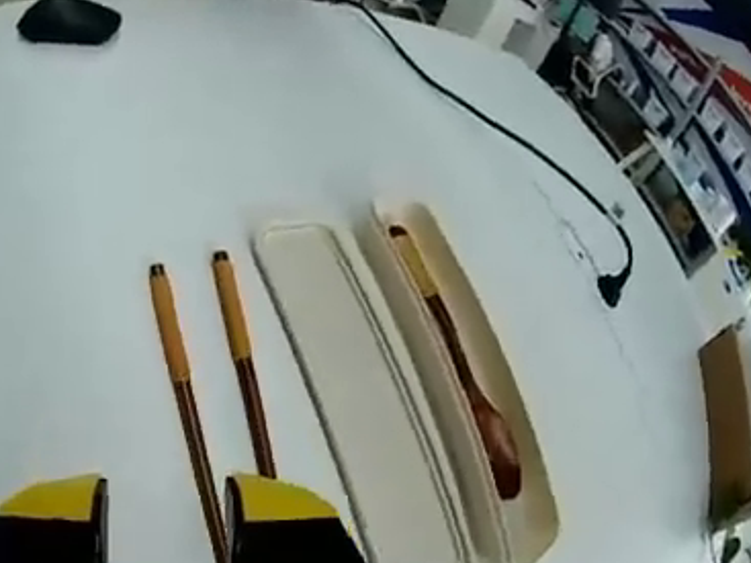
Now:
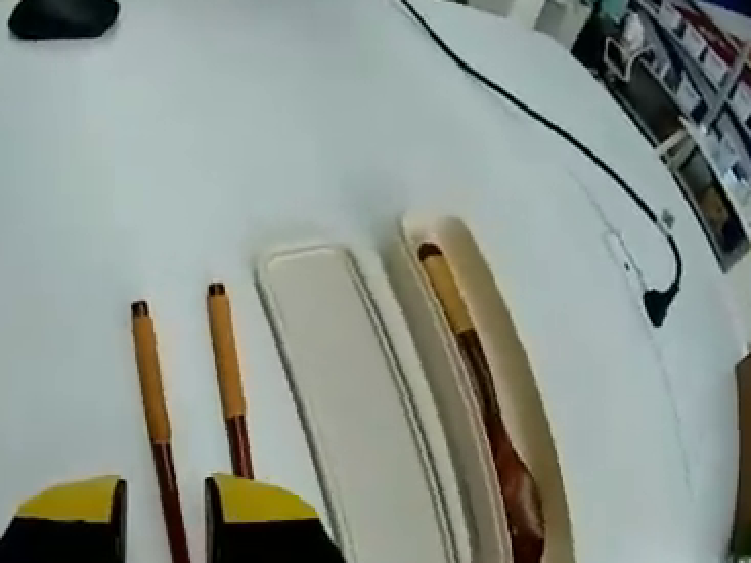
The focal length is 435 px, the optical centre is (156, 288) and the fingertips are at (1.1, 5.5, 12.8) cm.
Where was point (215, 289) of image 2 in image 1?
[220, 256]
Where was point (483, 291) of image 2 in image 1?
[447, 267]
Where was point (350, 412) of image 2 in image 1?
[340, 359]
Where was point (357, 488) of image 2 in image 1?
[350, 423]
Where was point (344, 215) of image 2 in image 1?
[326, 203]
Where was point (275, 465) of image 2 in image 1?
[279, 402]
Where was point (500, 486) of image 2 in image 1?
[476, 426]
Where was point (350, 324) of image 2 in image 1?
[334, 288]
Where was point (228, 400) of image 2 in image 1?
[236, 345]
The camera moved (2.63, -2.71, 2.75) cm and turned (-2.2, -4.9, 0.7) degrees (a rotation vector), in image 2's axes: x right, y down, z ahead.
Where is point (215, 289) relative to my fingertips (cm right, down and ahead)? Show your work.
Same point in image 1: (220, 256)
Lens distortion: small
With the camera's turn undone = (220, 256) rotated by (2.2, 4.9, -0.7) degrees = (258, 237)
Shift in y = 237 − 289 = -52 px
Pixels from centre = 237 − 288 = -51 px
Depth = (focal length × move down − pixels from centre × move ahead) / shift = (435 × (-2.71) − (-51) × 2.75) / (-52) = (-1178.85 − (-140.25)) / (-52) = -1038.6 / (-52) = 20.0 cm
Right of the camera = (x − centre x) × depth / focal length = (215 − 156) × 20.0 / 435 = 2.7 cm
Down from the camera = (y − centre y) × depth / focal length = (289 − 288) × 20.0 / 435 = 0.0 cm
From the fingertips = (right, down, depth) − fingertips = (2.7, 0.0, 20.0) − (1.1, 5.5, 12.8) = (1.6, -5.5, 7.2) cm
Between the fingers? no
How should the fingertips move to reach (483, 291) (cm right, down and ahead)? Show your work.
Same point in image 1: (447, 267)
Lens distortion: too large to triangulate
Estimated depth ≈ 18.2 cm
Right of the camera ≈ 17.3 cm
Down from the camera ≈ 0.2 cm
From the fingertips = (right, down, depth) − fingertips = (17.3, 0.2, 18.2) − (1.1, 5.5, 12.8) = (16.2, -5.3, 5.4) cm
Between the fingers? no
